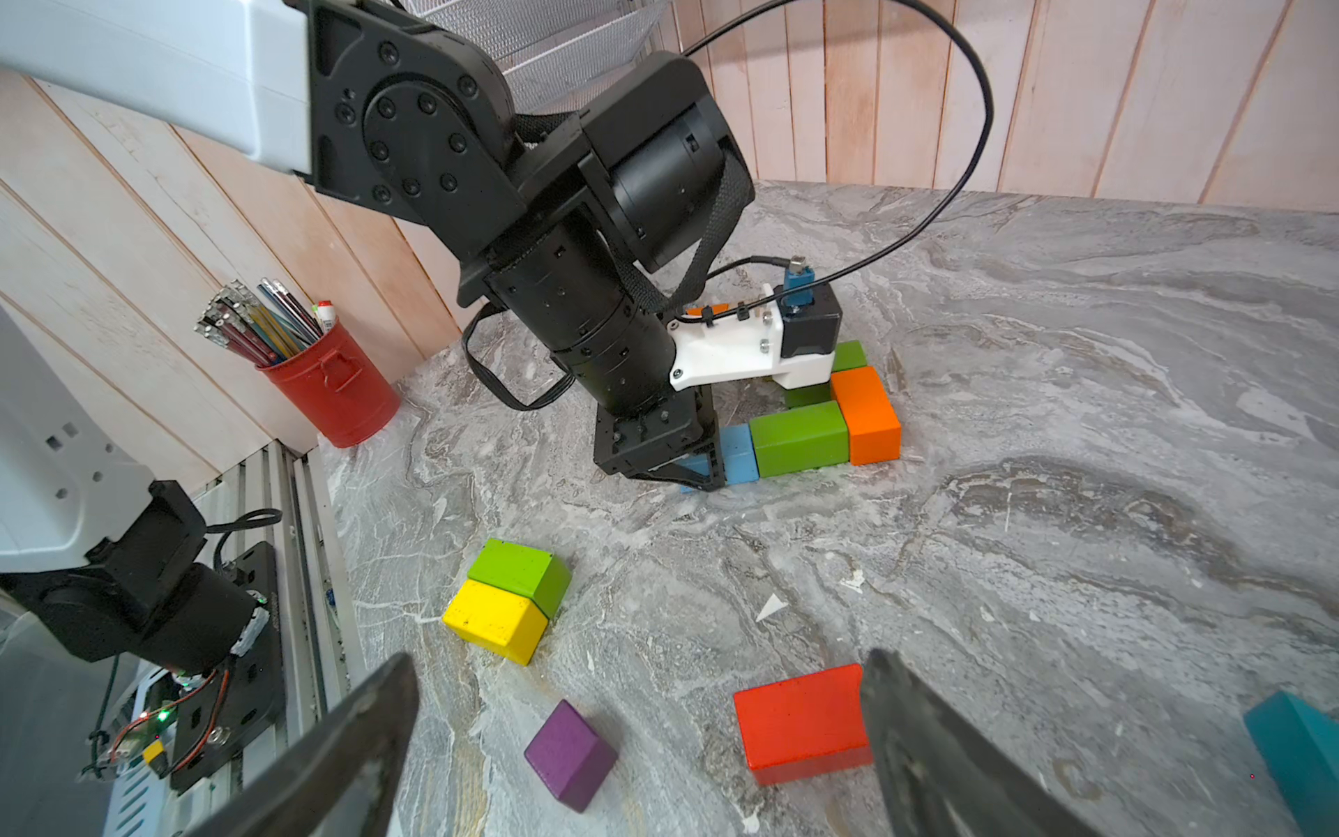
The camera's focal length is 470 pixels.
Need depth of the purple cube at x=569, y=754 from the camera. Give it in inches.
8.7
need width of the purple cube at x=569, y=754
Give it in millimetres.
38
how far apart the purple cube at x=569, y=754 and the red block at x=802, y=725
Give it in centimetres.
10.8
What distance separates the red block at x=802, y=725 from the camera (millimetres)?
201
